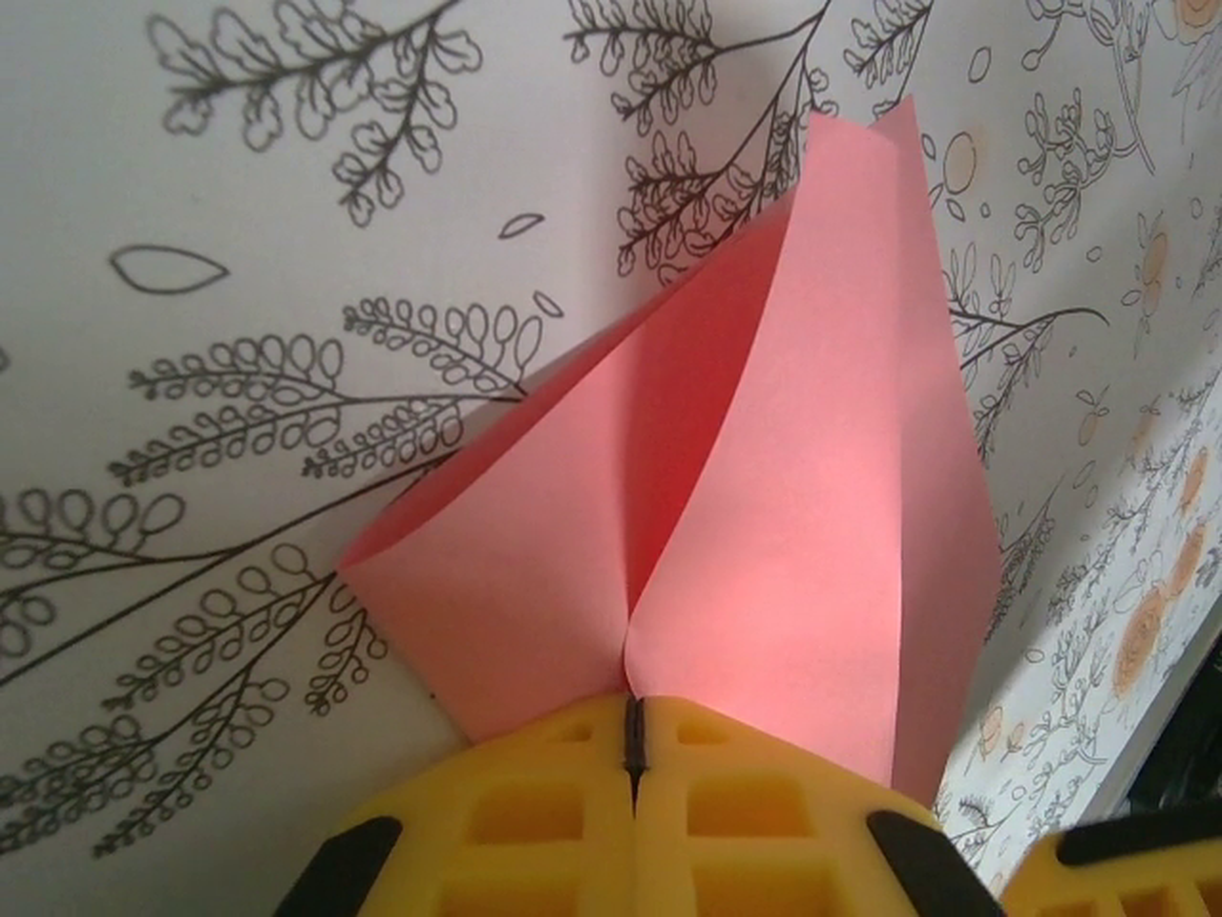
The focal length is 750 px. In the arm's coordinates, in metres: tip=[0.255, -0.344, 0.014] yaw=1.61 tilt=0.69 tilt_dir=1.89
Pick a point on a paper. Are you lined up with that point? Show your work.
Paper: at (802, 516)
Where the gripper would land if it went straight down: (623, 726)
Error right in the image ≈ 0.020 m
Error up in the image ≈ 0.027 m
Image right, in the arm's axes = (cos(yaw), sin(yaw)) = (cos(1.61), sin(1.61)) = (-0.039, 0.999)
Image up, in the arm's axes = (-sin(yaw), cos(yaw)) = (-0.999, -0.039)
Move = error right × image right + error up × image up = 0.020 × (-0.039, 0.999) + 0.027 × (-0.999, -0.039) = (-0.028, 0.019) m
Goal = tip + move = (0.255, -0.344) + (-0.028, 0.019) = (0.227, -0.325) m
Distance to move = √((-0.028)² + 0.019²) = 0.034 m
Lined up (within 0.02 m)? 0.034 ≥ 0.02, so no
